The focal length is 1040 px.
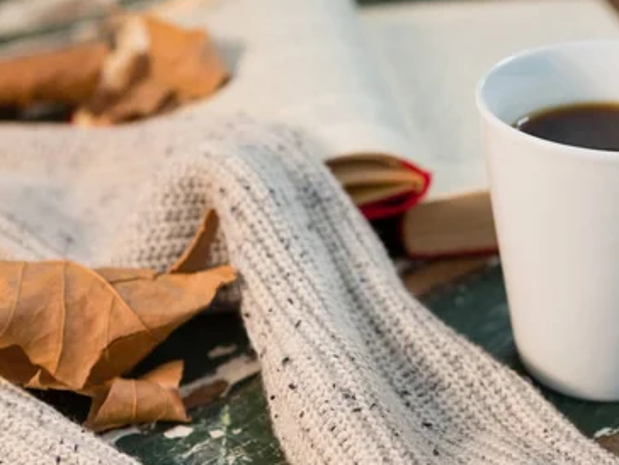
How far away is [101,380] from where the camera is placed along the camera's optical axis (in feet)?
1.43

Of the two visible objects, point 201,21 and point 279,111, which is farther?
point 201,21

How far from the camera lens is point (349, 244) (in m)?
0.46

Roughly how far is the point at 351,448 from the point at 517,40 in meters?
0.37

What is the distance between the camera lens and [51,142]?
0.59 m

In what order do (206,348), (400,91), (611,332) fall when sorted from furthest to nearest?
(400,91) → (206,348) → (611,332)

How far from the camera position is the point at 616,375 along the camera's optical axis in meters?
0.41

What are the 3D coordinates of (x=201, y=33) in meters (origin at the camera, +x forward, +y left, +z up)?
(0.60, 0.06, 0.11)

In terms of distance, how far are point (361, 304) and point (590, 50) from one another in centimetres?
14

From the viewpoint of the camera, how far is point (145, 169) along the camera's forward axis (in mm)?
540

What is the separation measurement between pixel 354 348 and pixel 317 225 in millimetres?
79

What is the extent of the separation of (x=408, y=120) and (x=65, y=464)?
279mm

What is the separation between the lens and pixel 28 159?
1.94 feet

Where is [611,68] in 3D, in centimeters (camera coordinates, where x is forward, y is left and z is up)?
(43, -13, 7)

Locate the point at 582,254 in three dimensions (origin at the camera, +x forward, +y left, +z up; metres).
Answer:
(0.37, -0.10, -0.01)

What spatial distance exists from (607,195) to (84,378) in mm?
220

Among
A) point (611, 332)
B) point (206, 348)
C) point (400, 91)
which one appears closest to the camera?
point (611, 332)

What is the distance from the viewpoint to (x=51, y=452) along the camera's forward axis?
1.28 feet

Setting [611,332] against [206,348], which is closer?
[611,332]

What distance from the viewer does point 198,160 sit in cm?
47

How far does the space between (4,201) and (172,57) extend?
134 millimetres

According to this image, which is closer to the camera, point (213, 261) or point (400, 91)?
point (213, 261)

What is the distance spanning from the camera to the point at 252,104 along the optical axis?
56 cm
